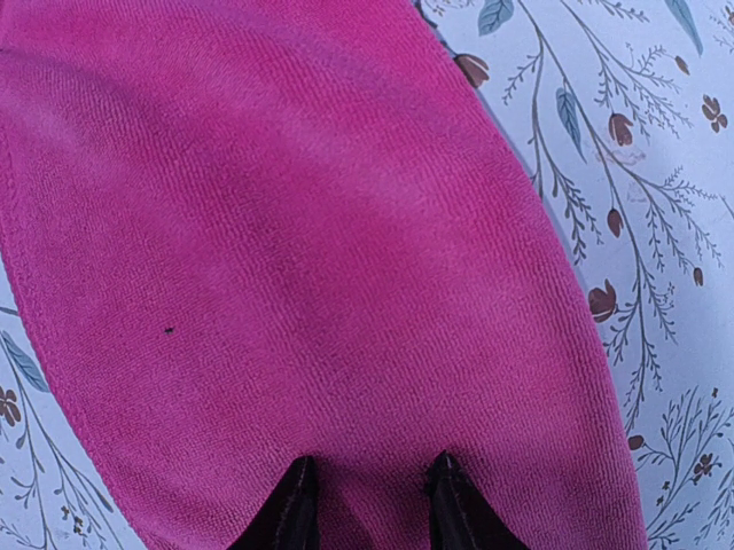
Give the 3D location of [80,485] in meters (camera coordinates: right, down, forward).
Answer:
(-0.095, 0.070, 0.091)

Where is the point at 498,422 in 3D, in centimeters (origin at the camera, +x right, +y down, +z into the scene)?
(3.5, 4.0, 9.7)

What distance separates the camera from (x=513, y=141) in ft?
0.33

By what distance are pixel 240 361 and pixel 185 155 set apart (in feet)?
0.18

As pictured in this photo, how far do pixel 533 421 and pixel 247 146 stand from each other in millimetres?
106

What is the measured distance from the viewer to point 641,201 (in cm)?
10.2

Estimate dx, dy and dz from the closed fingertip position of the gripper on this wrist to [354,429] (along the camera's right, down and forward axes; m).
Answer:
(-0.005, -0.012, 0.002)

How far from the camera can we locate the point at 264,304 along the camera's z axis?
0.308 feet

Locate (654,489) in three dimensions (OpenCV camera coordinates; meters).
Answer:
(0.106, 0.081, 0.103)

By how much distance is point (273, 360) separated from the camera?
0.09 meters

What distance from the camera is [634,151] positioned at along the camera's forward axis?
102 millimetres

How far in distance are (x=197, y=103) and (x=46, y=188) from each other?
5.5cm

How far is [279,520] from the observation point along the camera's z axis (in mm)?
64

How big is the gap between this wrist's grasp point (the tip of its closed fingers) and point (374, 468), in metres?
0.002

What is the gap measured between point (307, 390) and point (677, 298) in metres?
0.12

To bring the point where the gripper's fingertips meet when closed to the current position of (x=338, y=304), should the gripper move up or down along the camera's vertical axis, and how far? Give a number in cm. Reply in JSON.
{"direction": "up", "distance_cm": 4.5}

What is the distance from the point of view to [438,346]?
0.10m

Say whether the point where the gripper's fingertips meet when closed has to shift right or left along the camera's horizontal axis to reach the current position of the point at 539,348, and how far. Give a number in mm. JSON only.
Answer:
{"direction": "right", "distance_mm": 44}

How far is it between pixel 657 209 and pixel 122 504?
0.19m

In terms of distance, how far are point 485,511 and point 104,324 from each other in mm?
105

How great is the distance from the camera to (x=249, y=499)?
0.306 ft

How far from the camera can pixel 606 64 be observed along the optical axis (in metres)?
0.10
